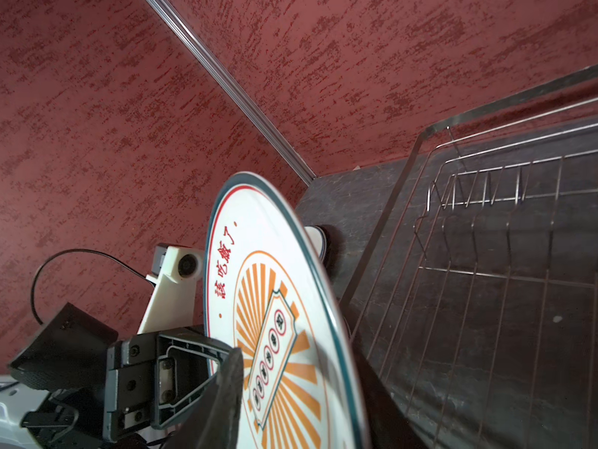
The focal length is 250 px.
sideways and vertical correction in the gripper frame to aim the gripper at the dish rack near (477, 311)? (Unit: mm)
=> right: 221, down: 135
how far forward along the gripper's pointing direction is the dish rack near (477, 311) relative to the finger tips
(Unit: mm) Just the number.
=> 152
